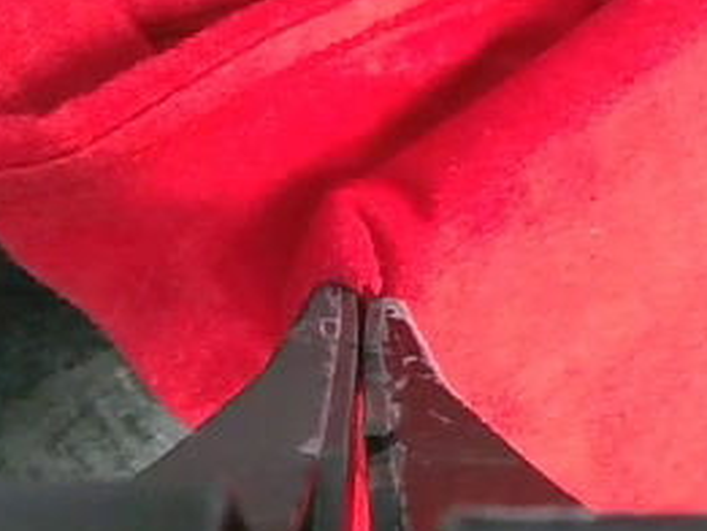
Is the surface at (567,402) less than 3.5in away from where the picture was taken? Return a boolean.
Answer: False
What's the range from the camera to the surface at (106,491)?
Answer: From the viewpoint of this photo, the surface at (106,491) is 1.4in away.
Tell me if the surface at (96,310) is farther away than the surface at (654,375). Return a boolean.
Answer: False
Measure how much further back the surface at (616,161) is relative to the surface at (375,386).
Answer: The surface at (616,161) sits deeper in the scene than the surface at (375,386), by 1.9in.
how about the surface at (163,348), is it farther than 10in from the camera
Return a boolean.
Answer: False
Distance of the surface at (567,402) relative to the surface at (106,491)?
Answer: In the real scene, the surface at (106,491) and the surface at (567,402) are separated by 5.6in, point to point.
